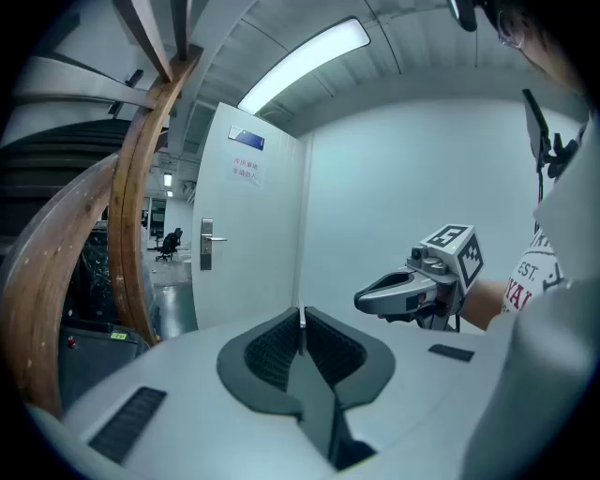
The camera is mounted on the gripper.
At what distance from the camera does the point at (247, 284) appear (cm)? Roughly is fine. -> 105 cm
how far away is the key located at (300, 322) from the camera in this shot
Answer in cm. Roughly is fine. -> 10 cm
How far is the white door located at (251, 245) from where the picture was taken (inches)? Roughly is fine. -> 41 in
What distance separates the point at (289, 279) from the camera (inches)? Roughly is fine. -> 53 in
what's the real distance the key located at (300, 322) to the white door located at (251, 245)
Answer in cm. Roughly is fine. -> 102 cm
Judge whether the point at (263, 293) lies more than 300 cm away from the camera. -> no
